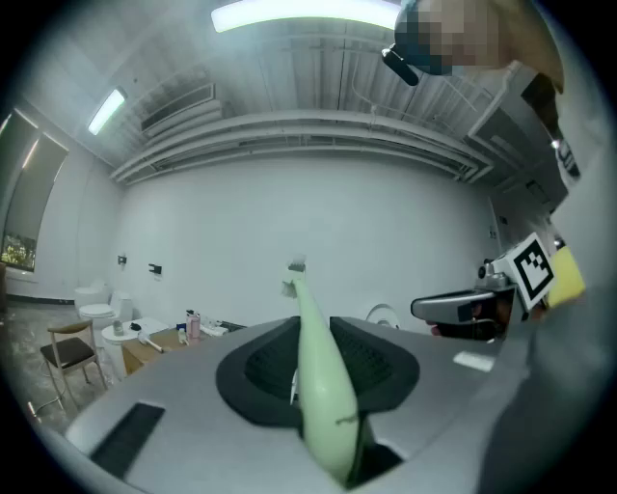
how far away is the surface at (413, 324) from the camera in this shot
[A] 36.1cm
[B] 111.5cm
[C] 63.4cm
B
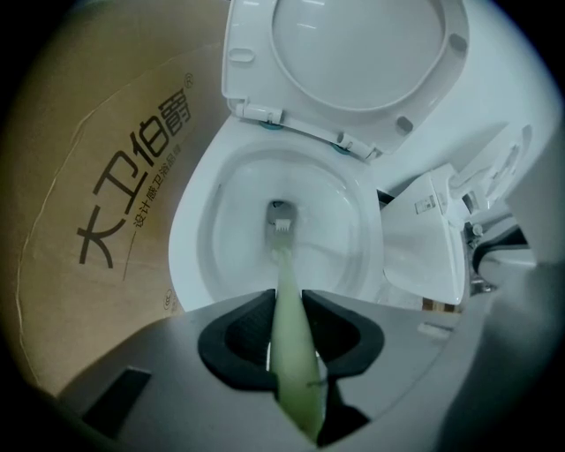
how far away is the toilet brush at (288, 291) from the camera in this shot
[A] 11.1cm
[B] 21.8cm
A
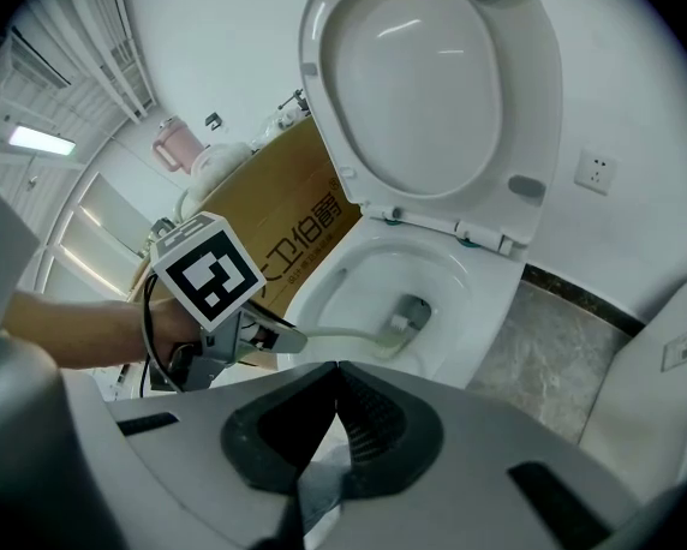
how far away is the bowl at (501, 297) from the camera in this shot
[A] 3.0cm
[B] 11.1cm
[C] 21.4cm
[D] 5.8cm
C
